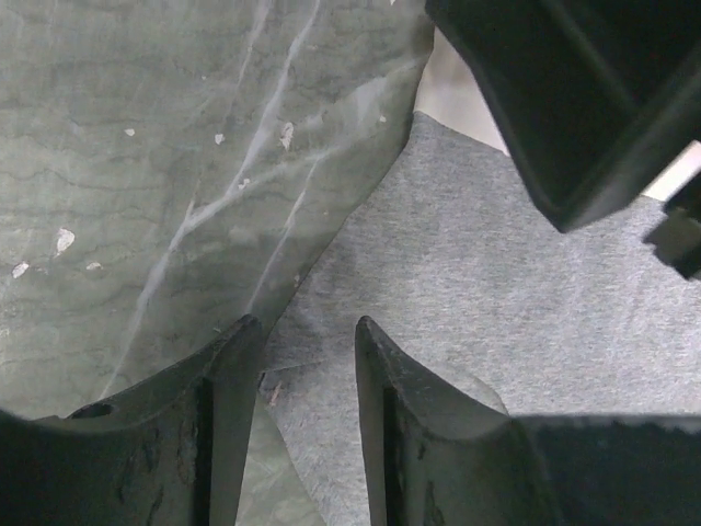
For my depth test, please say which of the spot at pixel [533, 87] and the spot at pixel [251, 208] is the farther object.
The spot at pixel [251, 208].
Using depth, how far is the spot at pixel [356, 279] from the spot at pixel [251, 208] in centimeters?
Approx. 4.5 centimeters.
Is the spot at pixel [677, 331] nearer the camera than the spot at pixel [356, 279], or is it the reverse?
The spot at pixel [356, 279].
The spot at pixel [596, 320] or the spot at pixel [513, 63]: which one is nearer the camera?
The spot at pixel [513, 63].
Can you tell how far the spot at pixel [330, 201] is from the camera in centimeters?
Approx. 15.1 centimeters.
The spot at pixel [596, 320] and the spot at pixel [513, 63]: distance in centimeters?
Approx. 16.6 centimeters.
